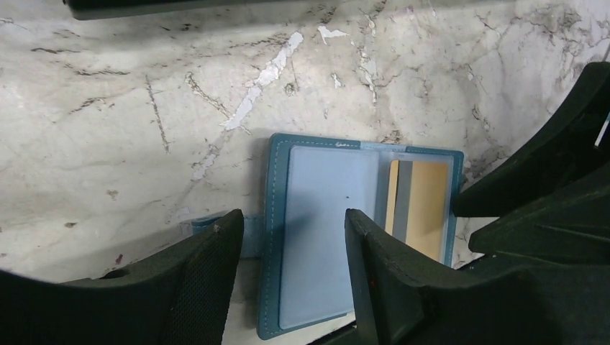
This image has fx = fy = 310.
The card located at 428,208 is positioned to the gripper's right.
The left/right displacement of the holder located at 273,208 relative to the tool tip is 10 mm left.
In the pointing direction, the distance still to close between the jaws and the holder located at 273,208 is 5 mm.
